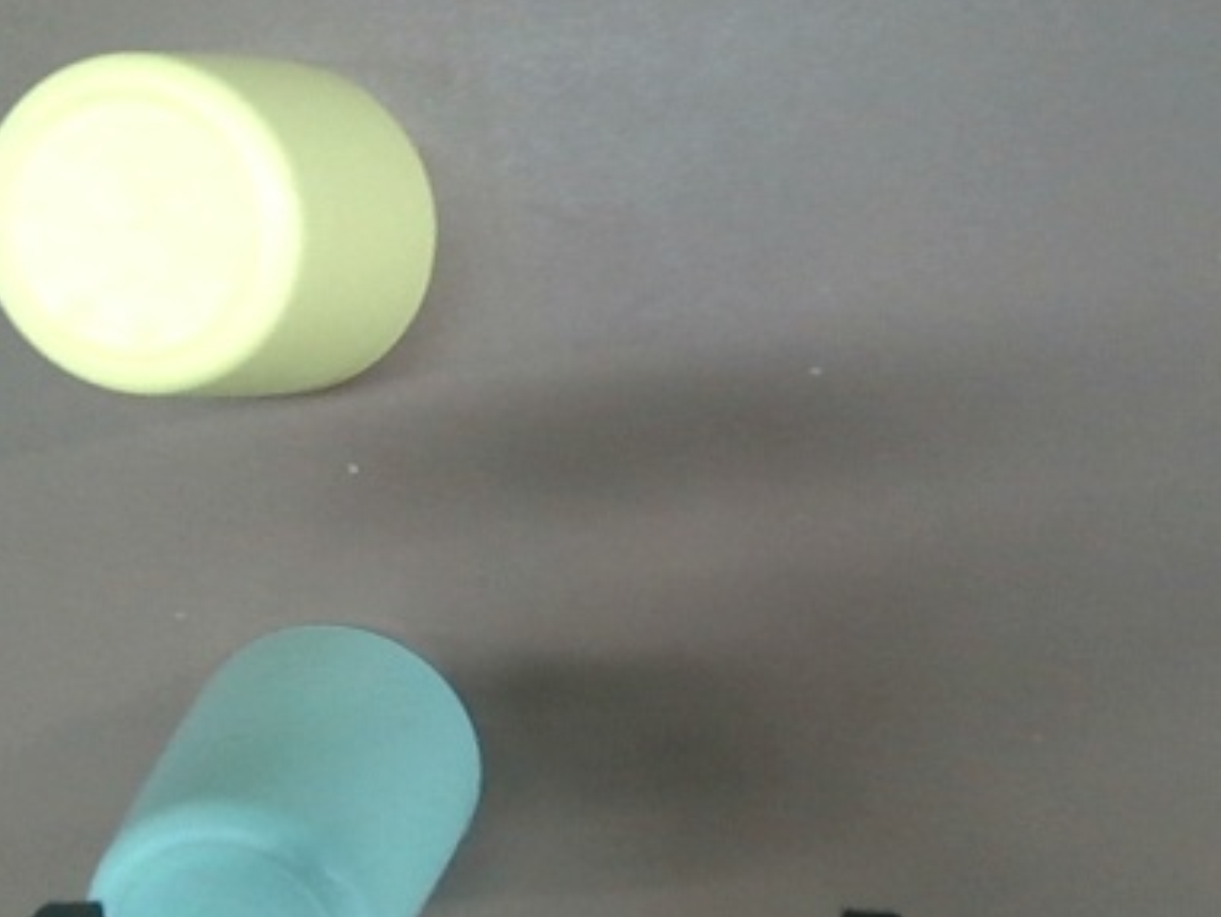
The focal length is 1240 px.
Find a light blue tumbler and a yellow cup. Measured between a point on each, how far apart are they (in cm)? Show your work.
Light blue tumbler: at (298, 819), depth: about 22.1 cm
Yellow cup: at (199, 222), depth: about 20.4 cm
Difference in the image plane: about 10.4 cm
Depth difference = 22.1 - 20.4 = 1.7 cm
Straight-line distance = sqrt(difference in the image plane^2 + depth difference^2) = sqrt(10.4^2 + 1.7^2) = 10.5 cm
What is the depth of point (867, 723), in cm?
30.0
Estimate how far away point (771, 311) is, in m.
0.28
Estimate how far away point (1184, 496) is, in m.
0.28
